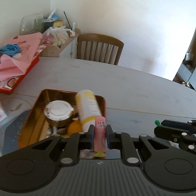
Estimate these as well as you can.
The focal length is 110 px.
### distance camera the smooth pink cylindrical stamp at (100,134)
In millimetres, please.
132

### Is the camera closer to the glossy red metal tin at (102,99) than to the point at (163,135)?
No

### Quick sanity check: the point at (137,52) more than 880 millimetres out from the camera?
Yes

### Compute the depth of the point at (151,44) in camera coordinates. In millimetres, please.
1039

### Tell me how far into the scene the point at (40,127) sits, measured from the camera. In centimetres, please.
27

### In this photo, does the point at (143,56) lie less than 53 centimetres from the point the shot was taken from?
No

